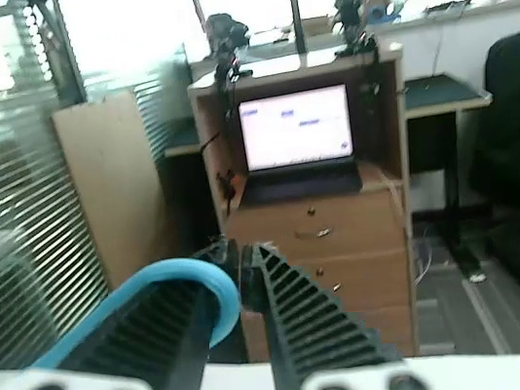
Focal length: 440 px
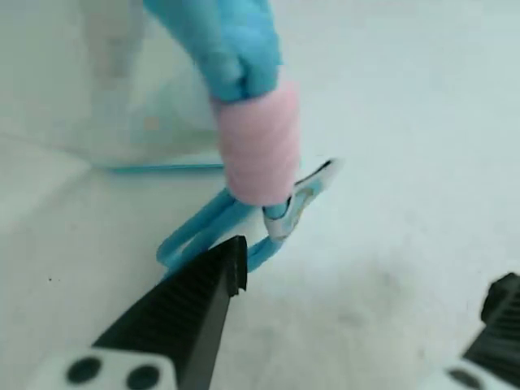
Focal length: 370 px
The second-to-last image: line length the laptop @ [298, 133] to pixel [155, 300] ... 122 centimeters
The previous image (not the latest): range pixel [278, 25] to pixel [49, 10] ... 111 centimeters
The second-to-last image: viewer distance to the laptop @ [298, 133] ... 130 centimeters
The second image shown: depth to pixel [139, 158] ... 25 centimeters
